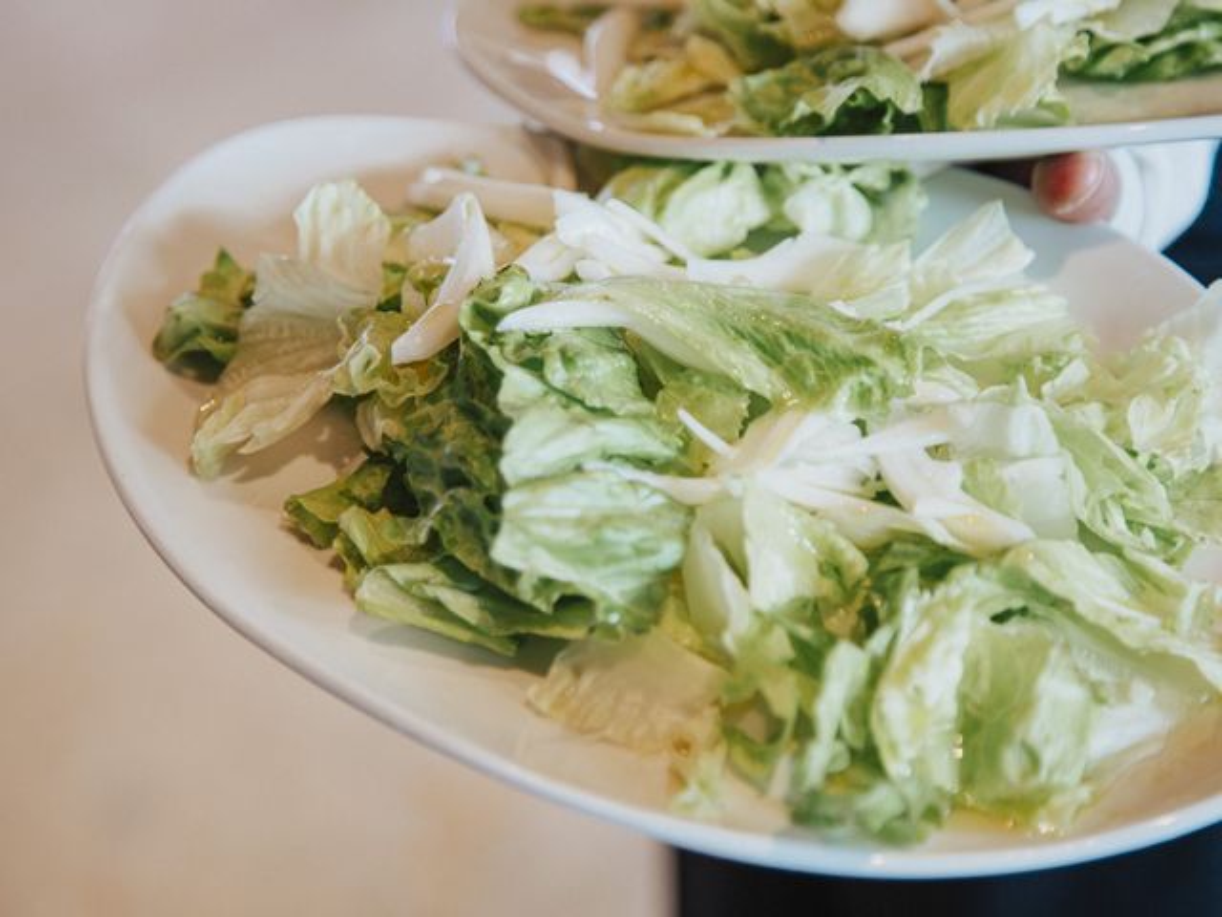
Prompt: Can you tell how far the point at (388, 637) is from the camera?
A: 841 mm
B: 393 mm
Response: B

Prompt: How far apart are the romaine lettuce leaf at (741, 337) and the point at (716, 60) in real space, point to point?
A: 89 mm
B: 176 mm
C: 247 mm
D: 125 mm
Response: B

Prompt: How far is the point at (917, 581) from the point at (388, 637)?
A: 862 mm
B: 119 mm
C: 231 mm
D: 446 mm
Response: B

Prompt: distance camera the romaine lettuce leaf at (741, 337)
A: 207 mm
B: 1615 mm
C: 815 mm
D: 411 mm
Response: D

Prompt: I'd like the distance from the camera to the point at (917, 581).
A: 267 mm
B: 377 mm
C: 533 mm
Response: B

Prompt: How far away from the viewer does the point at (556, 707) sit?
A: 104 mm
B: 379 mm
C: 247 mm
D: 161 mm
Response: B

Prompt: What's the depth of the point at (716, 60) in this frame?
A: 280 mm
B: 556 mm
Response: B

